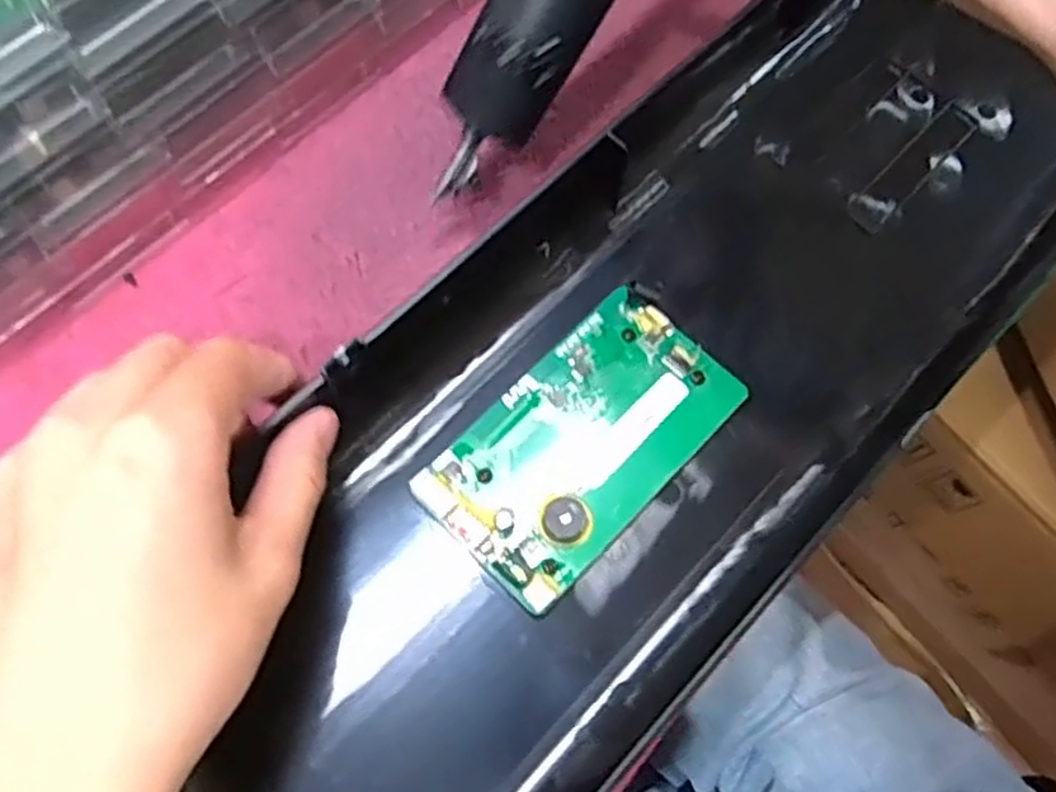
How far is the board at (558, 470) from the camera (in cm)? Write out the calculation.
Endpoints: (469, 555), (688, 336)
Actual size ~ 10.4 cm
Size in the image = sqrt((688 - 469)**2 + (555 - 336)**2) = 310 px
Focal length ~ 860 px
Depth = focal length * actual size / size in the image = 860 * 10.4 / 310 = 28.9 cm
